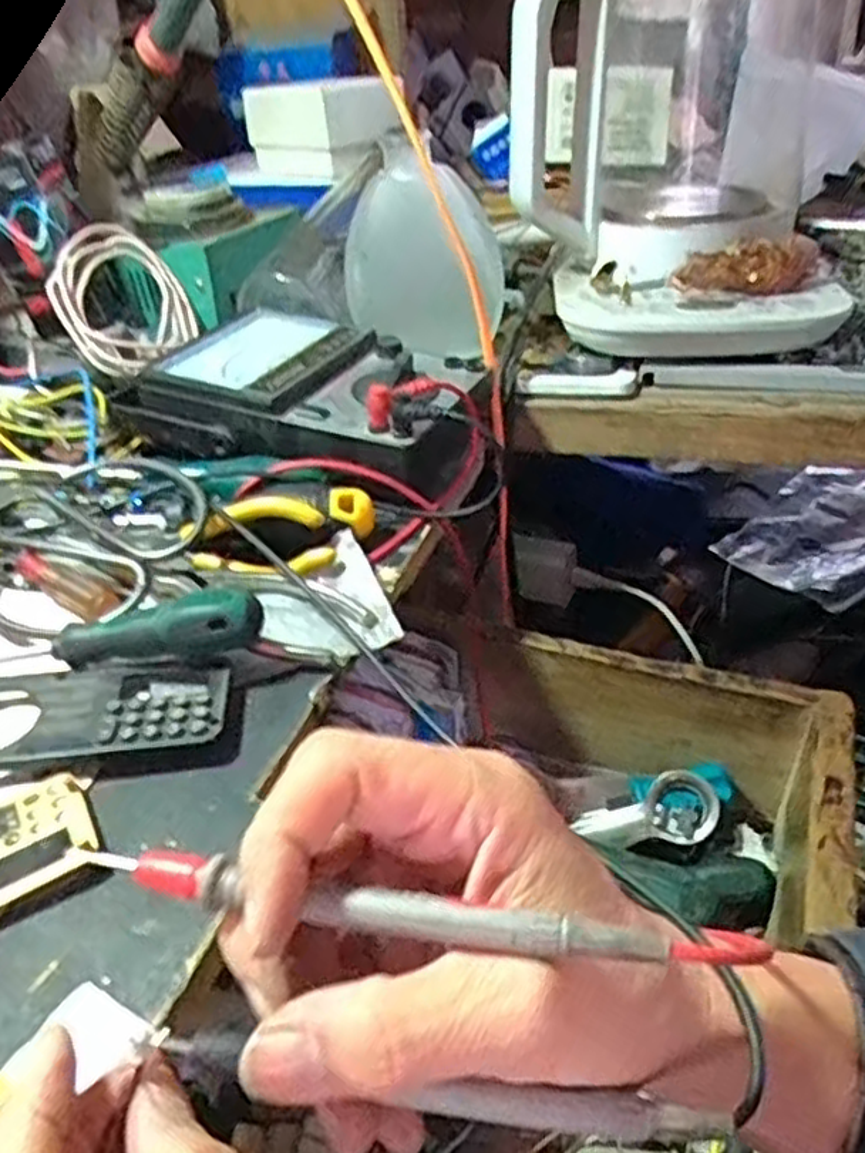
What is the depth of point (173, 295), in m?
0.559
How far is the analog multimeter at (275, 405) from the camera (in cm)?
48.4
